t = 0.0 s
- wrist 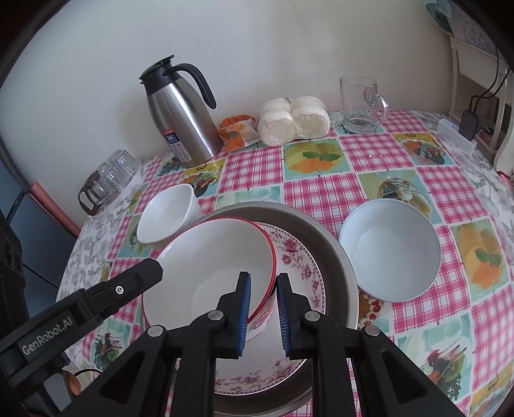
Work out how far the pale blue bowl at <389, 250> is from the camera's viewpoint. 0.185 m.
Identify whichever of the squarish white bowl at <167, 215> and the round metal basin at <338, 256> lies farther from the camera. The squarish white bowl.
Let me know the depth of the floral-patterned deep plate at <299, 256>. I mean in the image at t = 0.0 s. 0.186 m.
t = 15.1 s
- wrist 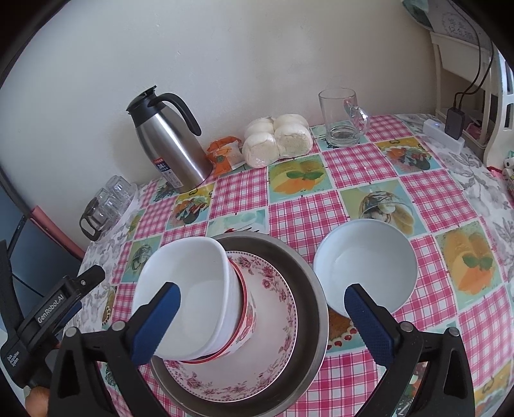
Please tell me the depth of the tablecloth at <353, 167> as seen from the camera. 0.328 m.
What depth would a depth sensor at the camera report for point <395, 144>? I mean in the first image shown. 0.305 m.
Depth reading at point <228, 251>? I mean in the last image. 0.242 m.
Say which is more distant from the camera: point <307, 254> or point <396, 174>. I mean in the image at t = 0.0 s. Point <396, 174>.
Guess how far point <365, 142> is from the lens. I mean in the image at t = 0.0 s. 0.329 m.
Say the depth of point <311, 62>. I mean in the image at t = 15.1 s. 0.356 m.
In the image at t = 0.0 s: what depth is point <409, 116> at 0.342 m.
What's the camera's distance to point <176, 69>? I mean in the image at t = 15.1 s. 0.362 m.
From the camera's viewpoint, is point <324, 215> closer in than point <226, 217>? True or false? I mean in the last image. True.
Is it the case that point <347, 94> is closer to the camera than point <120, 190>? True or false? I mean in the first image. True.
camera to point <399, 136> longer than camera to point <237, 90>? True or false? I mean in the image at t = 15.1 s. False.
